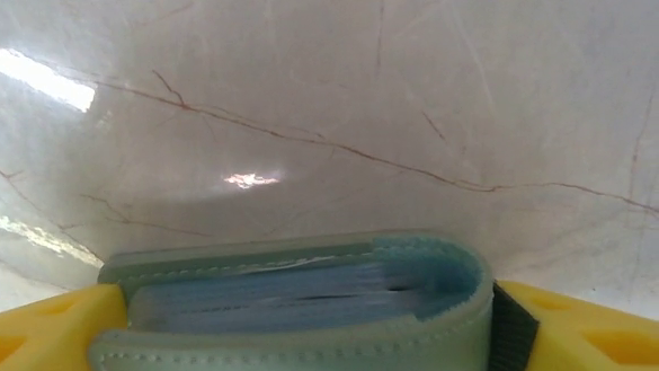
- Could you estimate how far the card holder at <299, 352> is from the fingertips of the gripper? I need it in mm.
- 24 mm.
